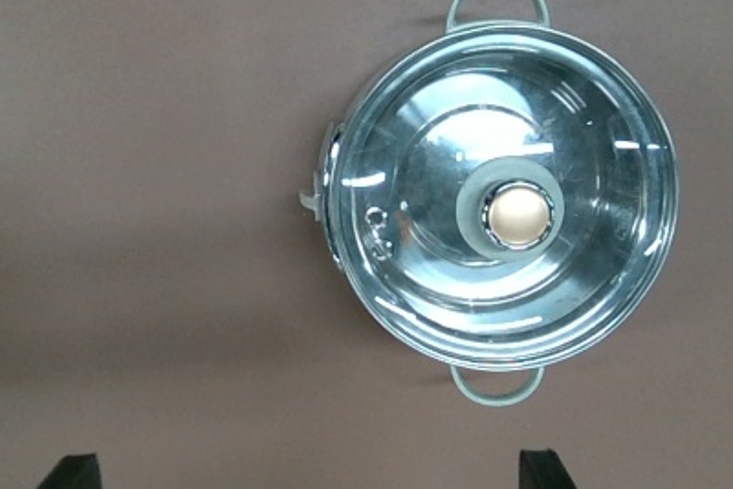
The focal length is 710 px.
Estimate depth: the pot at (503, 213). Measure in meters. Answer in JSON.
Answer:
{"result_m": 0.44}
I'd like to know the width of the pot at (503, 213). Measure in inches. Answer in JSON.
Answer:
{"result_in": 10}
